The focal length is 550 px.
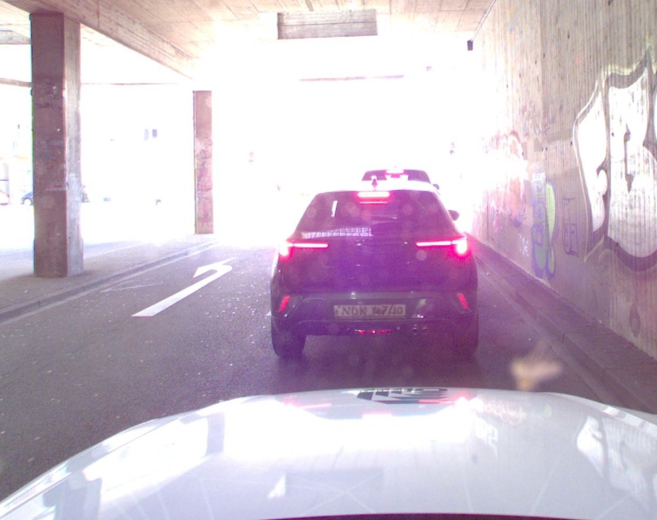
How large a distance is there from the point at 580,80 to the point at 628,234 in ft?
6.25

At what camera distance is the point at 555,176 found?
6.55 m

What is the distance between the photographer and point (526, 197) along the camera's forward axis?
26.4 feet

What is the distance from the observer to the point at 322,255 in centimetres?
457

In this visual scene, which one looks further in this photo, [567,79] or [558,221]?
[558,221]

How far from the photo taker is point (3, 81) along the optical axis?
1782cm

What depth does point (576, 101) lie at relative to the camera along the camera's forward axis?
559 centimetres

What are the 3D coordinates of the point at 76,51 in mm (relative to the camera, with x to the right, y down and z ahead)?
(-4022, -3378, 9151)

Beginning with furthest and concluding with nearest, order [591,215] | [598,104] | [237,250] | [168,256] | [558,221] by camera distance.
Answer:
[237,250] → [168,256] → [558,221] → [591,215] → [598,104]

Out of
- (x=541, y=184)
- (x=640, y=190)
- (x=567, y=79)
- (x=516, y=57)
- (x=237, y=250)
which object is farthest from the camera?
(x=237, y=250)

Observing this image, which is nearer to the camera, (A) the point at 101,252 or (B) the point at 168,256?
(B) the point at 168,256

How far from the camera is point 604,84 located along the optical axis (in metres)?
4.86

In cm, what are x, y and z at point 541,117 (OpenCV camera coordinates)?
(292, -190, 699)

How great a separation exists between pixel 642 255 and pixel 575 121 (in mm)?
2038

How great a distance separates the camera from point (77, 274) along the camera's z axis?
946cm

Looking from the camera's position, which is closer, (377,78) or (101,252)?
(101,252)

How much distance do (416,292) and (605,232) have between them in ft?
7.15

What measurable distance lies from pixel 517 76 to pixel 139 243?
34.5 ft

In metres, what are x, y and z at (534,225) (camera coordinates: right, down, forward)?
(3.02, -0.50, 7.72)

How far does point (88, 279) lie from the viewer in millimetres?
9077

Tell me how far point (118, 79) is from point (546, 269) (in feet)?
48.7

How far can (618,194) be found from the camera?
475 cm

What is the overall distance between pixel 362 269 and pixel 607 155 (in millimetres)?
2584
